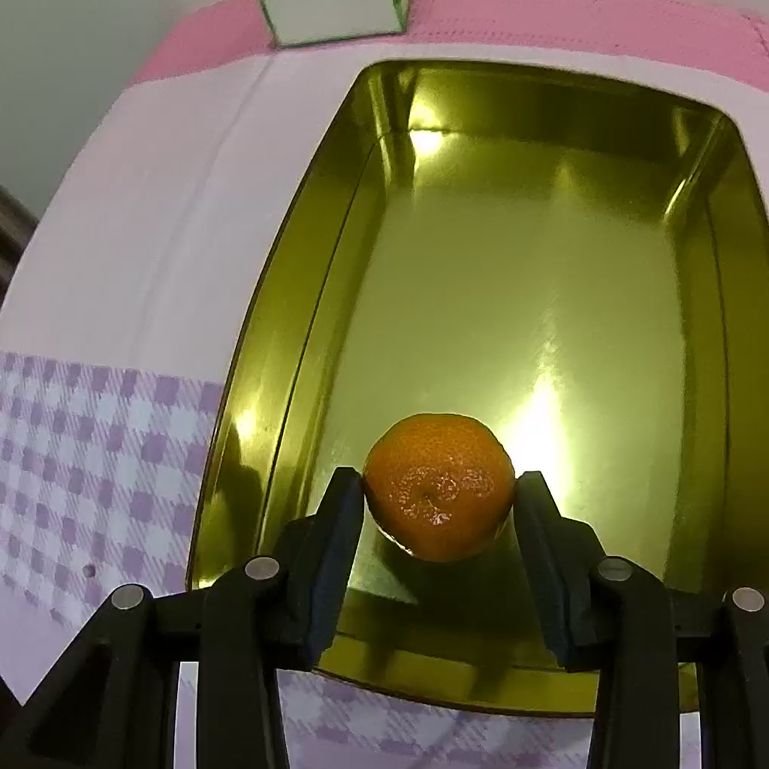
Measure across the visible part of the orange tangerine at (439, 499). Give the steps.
True size ≈ 4.0 cm
Edge pixels: (439, 414), (439, 562)
Size in the image = 562 - 414 = 148 px
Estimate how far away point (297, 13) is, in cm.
24.5
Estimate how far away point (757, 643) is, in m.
0.05
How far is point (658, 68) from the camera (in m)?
0.24
